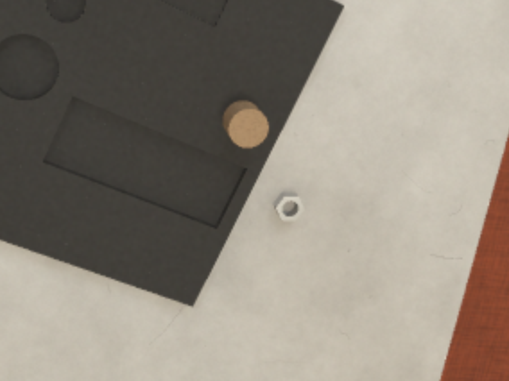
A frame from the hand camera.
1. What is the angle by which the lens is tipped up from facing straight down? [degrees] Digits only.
24
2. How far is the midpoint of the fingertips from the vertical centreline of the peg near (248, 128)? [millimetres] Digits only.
72
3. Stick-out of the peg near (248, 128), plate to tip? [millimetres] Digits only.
19
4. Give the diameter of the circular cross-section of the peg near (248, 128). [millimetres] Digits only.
23
